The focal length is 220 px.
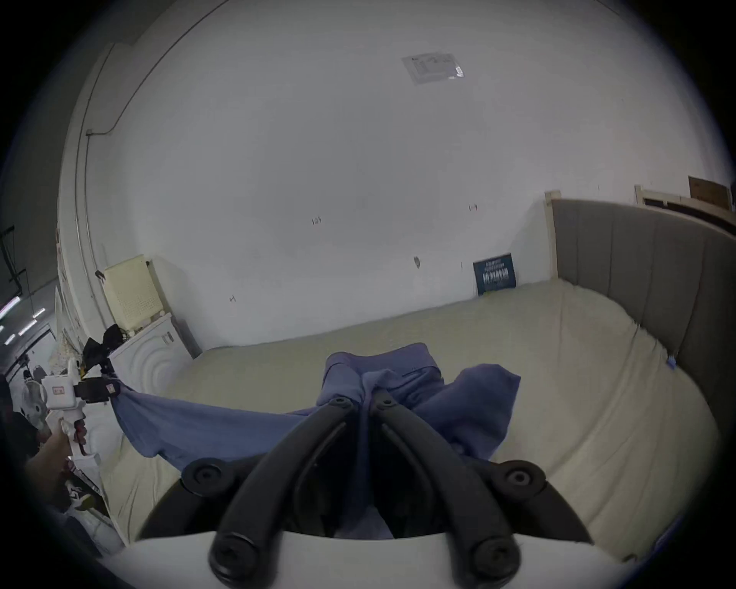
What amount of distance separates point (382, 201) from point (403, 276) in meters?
0.305

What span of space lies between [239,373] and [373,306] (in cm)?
65.6

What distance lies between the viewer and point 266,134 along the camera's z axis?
0.717 m

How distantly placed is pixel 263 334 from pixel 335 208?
2.542 ft

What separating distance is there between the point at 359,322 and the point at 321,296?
207 millimetres

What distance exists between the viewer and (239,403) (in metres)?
0.587

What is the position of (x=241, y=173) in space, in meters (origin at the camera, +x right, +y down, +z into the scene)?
(-0.583, -0.560, 0.796)

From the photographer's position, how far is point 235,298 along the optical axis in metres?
1.051

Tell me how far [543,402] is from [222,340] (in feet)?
5.146

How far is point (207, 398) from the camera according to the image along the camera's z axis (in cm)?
64.5

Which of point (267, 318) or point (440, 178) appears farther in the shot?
point (267, 318)

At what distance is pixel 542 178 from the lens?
0.615 m

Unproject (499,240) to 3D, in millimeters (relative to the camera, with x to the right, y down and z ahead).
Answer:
(525, -219, 750)

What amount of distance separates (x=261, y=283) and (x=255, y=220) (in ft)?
0.999

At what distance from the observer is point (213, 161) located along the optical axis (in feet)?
2.570

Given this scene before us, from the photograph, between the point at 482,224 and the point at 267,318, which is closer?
the point at 482,224

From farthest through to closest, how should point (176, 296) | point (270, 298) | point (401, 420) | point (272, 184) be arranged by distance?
point (176, 296)
point (270, 298)
point (272, 184)
point (401, 420)

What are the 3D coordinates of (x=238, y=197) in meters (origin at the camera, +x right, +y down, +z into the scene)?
(-0.609, -0.460, 0.841)

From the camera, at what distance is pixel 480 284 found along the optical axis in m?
0.821

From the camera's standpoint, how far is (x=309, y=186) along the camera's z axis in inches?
31.07

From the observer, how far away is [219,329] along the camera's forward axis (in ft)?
3.830

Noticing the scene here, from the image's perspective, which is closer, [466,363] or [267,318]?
[466,363]

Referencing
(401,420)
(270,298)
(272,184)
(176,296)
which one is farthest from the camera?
(176,296)
